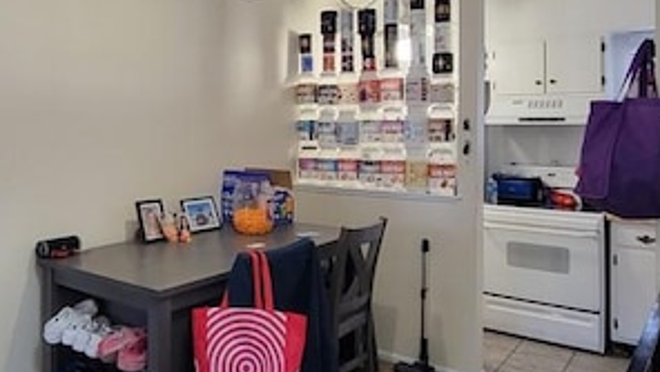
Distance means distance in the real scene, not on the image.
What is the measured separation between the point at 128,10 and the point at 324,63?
1566 mm

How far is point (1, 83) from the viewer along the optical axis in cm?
212

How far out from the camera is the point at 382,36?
148 inches

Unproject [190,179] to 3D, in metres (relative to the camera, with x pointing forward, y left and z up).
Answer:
(3.21, 0.80, 0.04)

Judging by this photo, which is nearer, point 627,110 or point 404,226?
point 627,110

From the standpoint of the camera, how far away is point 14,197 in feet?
7.30

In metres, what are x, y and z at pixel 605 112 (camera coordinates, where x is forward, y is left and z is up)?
(2.44, -1.00, 0.30)

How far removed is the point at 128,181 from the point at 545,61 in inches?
129

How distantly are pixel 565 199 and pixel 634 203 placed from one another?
2.21m

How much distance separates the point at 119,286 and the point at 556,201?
341 cm

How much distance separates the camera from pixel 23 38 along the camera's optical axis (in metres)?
2.19

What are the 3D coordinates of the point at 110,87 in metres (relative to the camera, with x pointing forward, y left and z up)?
(2.63, 1.06, 0.47)

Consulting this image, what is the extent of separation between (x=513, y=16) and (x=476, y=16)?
59.6 inches

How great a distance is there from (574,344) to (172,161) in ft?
9.49

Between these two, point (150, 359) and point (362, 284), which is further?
point (362, 284)

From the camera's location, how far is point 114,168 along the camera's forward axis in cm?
270

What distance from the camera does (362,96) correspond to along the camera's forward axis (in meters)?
3.83

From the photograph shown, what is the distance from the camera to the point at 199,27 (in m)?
3.18

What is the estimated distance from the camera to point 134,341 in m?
2.15

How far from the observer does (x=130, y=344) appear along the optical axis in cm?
214

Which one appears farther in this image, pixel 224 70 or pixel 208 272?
pixel 224 70

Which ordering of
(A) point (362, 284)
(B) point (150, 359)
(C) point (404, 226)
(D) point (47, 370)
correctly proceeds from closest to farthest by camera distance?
(B) point (150, 359), (D) point (47, 370), (A) point (362, 284), (C) point (404, 226)

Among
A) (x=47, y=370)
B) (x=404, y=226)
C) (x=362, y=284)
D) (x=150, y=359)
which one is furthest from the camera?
(x=404, y=226)
